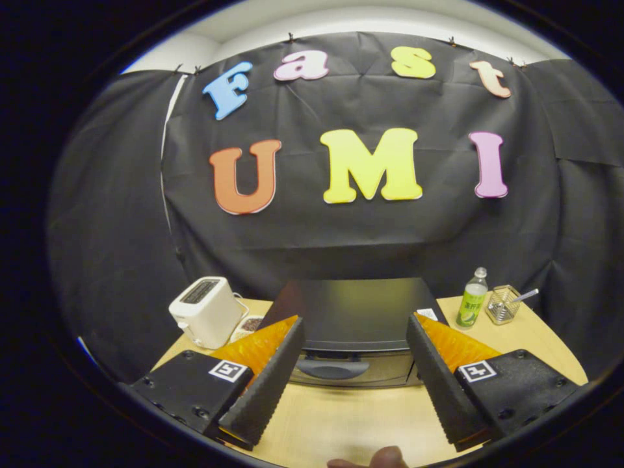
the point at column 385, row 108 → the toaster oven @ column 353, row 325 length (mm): 772
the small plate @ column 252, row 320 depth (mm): 589
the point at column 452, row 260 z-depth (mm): 640
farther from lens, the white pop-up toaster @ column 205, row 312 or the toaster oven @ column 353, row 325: white pop-up toaster
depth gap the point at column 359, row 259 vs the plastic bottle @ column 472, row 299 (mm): 341
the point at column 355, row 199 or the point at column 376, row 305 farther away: point at column 355, row 199
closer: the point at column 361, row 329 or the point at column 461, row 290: point at column 361, row 329
